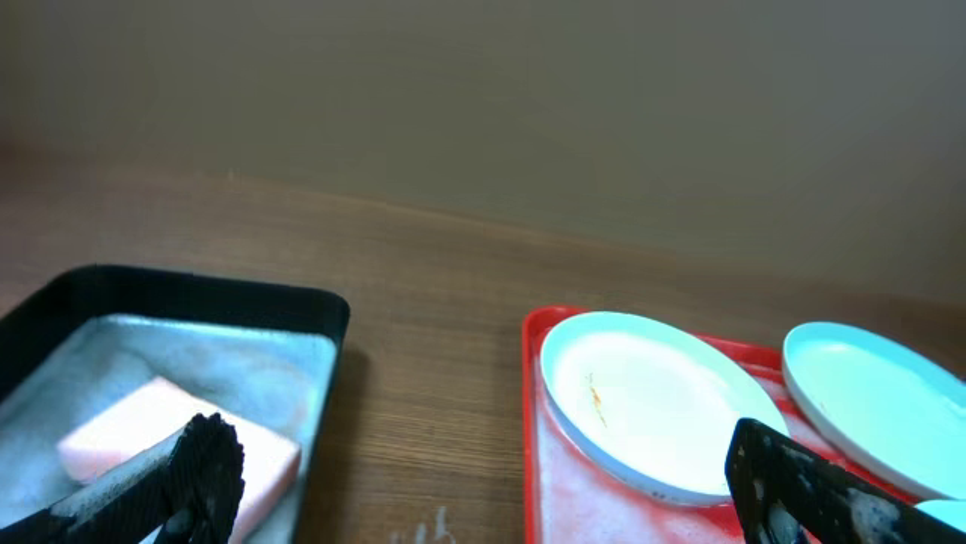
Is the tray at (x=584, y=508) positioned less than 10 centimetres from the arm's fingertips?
nope
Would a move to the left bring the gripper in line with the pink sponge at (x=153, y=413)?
yep
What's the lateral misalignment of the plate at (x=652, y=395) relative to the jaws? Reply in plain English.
Close to 13.3 centimetres right.
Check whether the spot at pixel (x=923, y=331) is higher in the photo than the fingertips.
Yep.
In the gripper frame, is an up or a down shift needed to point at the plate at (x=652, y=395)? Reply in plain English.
To aim directly at the plate at (x=652, y=395), the end effector must shift, in its own frame, down.
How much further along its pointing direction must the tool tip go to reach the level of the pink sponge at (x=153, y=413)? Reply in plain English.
Something like 11.6 centimetres.
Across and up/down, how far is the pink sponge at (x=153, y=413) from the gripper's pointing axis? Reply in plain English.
Move the gripper 16.5 centimetres left and 9.8 centimetres down.
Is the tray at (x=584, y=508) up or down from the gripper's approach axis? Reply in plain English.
In the gripper frame, the vertical direction toward the tray at (x=584, y=508) is down.
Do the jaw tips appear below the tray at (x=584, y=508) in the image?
Nope.
